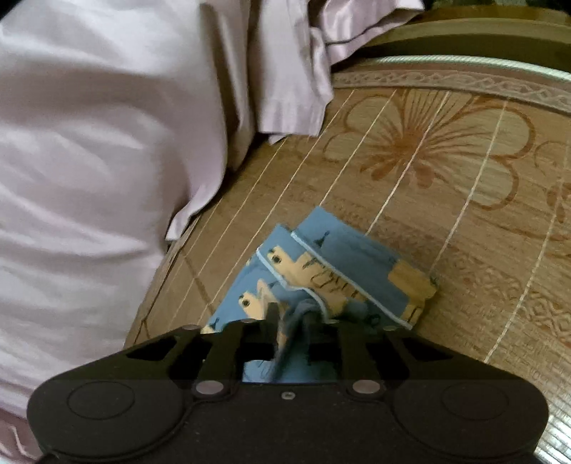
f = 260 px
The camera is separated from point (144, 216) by 45.2 cm.
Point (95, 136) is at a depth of 32.2 cm.
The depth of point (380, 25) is 24.5 cm.
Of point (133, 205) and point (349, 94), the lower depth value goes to point (349, 94).
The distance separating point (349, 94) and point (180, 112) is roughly 22.4 cm.
